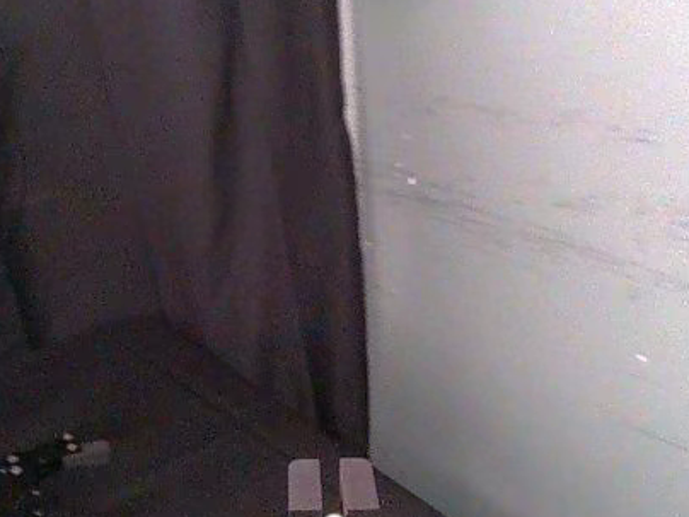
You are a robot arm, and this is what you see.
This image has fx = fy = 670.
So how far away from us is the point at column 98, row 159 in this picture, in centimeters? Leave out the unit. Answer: 85.5
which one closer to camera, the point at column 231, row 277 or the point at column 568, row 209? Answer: point at column 568, row 209
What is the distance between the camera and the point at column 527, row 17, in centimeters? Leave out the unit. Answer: 71.9
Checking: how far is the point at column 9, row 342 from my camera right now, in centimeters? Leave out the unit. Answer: 85.8
